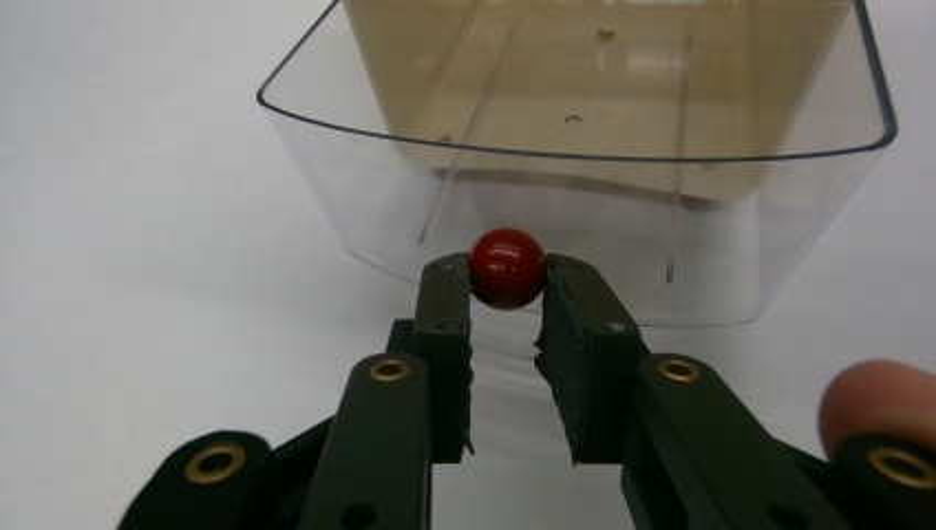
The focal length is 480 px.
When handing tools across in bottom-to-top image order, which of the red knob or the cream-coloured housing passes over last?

the cream-coloured housing

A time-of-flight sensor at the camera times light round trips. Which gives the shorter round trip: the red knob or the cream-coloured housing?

the red knob

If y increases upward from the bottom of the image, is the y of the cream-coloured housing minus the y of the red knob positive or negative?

positive

